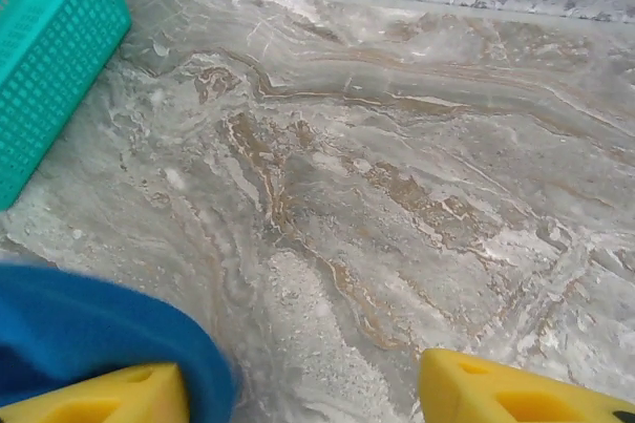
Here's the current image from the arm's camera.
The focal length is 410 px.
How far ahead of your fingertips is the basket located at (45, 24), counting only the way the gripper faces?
approx. 34.9 cm
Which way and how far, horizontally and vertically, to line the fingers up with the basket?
23.7 cm left and 7.3 cm up
